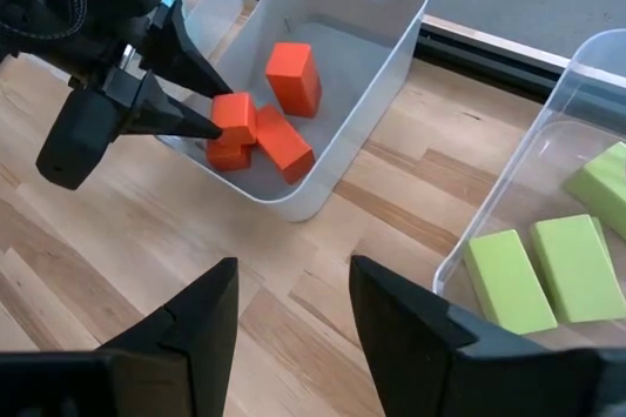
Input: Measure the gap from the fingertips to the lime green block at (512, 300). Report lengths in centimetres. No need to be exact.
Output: 19
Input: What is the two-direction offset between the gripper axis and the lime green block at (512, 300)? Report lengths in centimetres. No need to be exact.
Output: right 14 / down 8
